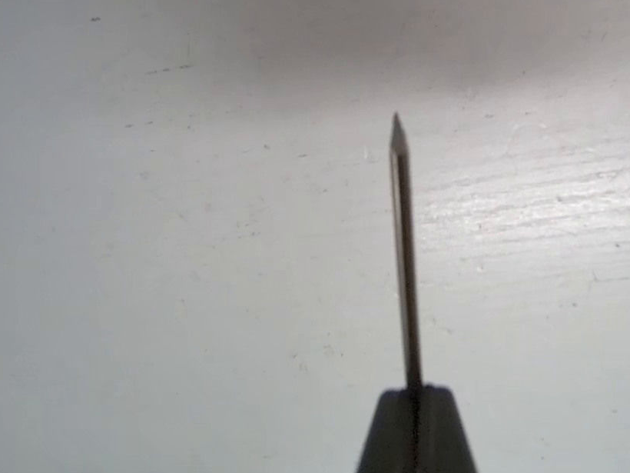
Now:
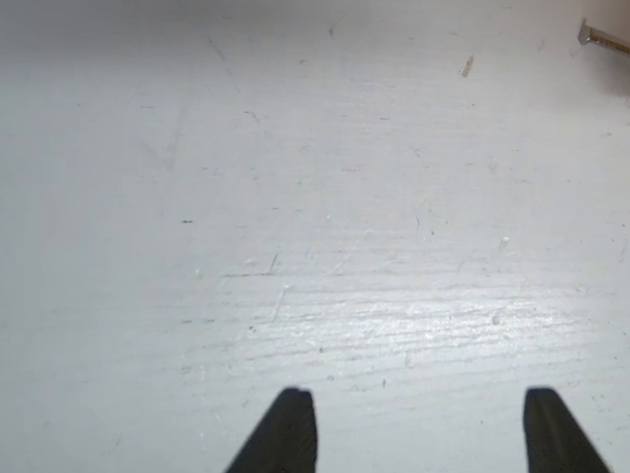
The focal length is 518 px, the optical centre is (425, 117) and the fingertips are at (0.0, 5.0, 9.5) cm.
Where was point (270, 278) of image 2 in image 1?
[191, 71]
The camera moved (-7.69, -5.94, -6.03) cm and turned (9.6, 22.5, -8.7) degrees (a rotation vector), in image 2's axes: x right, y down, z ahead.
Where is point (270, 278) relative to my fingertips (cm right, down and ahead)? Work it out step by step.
Match in image 1: (191, 71)
Lens distortion: small
Corrected for the turn = (191, 71) rotated by (-9.6, -22.5, 8.7) degrees = (-115, 93)
Parallax in x = -115 − 270 = -385 px
Pixels from centre = -115 − 425 = -540 px
Depth = (focal length × move right − pixels from centre × move ahead) ÷ parallax = (518 × (-7.69) − (-540) × (-6.03)) ÷ (-385) = (-3983.42 − 3256.2) ÷ (-385) = -7239.62 ÷ (-385) = 18.8 cm
Right of the camera ≈ -5.6 cm
Down from the camera ≈ 5.5 cm
From the fingertips = (right, down, depth) − fingertips = (-5.6, 5.5, 18.8) − (0.0, 5.0, 9.5) = (-5.6, 0.5, 9.3) cm
Between the fingers? no
